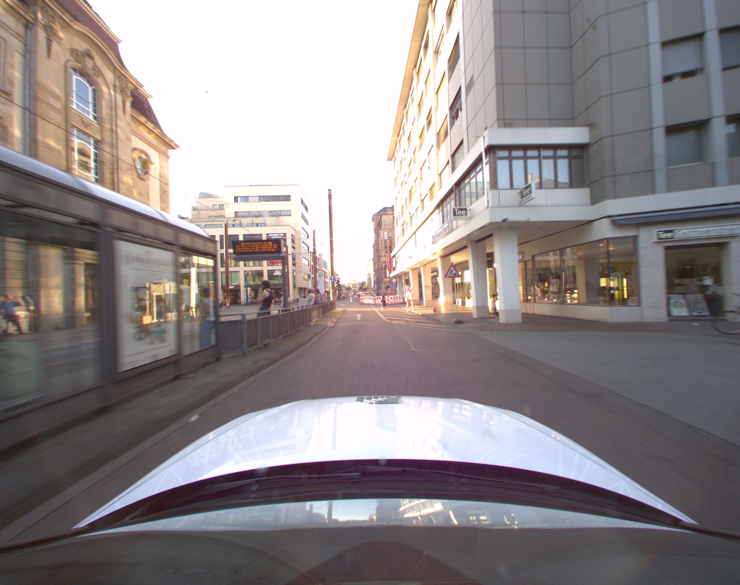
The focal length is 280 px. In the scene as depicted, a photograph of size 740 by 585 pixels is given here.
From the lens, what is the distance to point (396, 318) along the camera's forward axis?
57.8 ft

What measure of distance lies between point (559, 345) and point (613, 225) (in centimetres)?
680

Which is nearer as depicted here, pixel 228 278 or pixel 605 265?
pixel 605 265

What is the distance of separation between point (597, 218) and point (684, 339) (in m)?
5.73

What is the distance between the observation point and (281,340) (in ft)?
27.9

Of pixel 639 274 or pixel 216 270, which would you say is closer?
pixel 216 270

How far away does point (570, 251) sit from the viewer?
1371 cm

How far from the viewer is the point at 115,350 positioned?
11.4 ft

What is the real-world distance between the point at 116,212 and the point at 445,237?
15.3 meters

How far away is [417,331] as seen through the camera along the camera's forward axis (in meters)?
11.3

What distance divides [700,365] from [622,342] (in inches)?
91.6

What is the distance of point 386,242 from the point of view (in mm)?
68092

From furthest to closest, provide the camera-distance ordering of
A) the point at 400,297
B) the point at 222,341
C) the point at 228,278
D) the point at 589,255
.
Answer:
the point at 400,297 > the point at 228,278 > the point at 589,255 > the point at 222,341

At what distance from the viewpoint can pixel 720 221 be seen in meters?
9.80

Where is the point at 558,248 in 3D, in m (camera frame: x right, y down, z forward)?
(8.98, -2.03, 13.56)

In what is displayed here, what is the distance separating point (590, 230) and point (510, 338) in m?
6.75

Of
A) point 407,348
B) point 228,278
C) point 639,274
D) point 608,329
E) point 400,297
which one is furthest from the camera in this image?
point 400,297

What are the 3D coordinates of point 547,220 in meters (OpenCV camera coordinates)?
(7.01, -2.84, 11.26)

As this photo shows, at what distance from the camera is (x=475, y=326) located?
12.1 metres

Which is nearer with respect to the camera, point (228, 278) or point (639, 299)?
point (639, 299)

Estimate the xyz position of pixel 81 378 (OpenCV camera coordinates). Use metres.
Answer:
(-3.26, 0.96, 3.07)

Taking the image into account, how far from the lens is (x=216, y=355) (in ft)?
19.1

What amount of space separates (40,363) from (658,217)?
16.1 m
